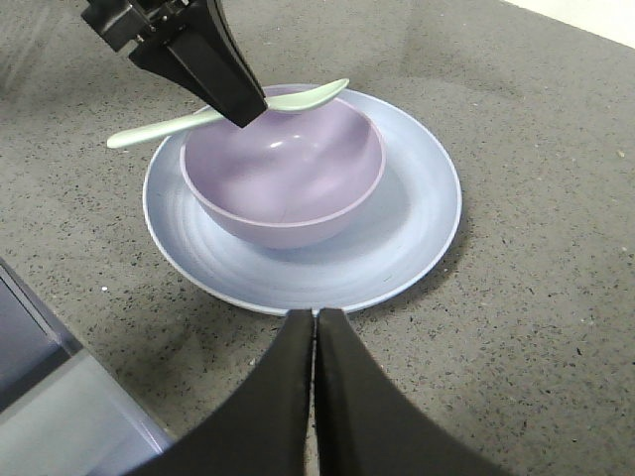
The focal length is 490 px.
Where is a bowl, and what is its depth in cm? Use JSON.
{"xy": [285, 180], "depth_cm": 39.0}
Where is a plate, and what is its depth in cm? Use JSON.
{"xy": [402, 233], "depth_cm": 35.5}
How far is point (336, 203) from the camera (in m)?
0.366
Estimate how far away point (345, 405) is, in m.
0.076
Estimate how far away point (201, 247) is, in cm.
33.8
